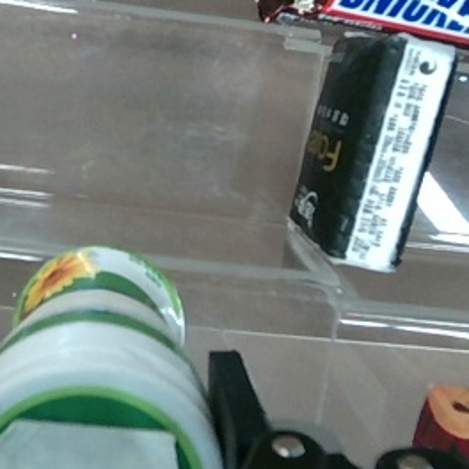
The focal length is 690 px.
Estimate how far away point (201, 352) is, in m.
0.258
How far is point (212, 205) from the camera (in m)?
0.358
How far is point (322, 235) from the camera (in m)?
0.230
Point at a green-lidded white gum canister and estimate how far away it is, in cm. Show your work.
Pixel: (105, 269)
Edges: (29, 280), (179, 298)
Apparent span = √((179 - 29)² + (298 - 280)²) = 151 px
Physical span ≈ 4.4 cm
Depth = focal length × physical span / apparent span = 690 × 4.4 / 151 = 20.1 cm
